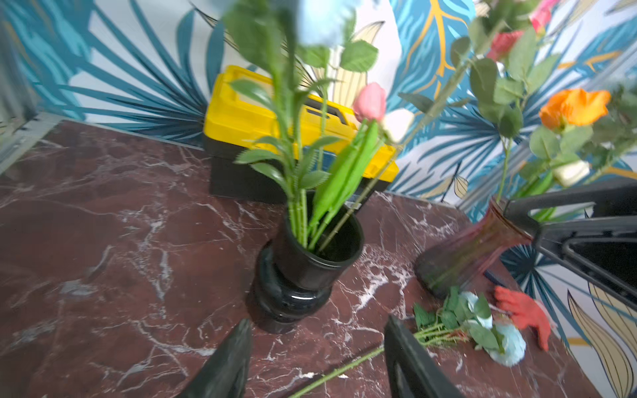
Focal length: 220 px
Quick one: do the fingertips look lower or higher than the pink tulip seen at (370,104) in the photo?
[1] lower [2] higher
1
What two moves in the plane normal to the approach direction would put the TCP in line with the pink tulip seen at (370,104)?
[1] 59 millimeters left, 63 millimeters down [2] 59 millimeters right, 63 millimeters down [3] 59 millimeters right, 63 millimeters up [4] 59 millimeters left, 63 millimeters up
3
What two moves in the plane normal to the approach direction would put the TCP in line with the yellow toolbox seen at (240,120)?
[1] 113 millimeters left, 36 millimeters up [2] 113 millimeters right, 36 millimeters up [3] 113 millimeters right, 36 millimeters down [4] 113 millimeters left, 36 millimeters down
1
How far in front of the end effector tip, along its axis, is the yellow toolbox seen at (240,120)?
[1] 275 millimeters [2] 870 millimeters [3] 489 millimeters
1
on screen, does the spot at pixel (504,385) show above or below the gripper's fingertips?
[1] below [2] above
1
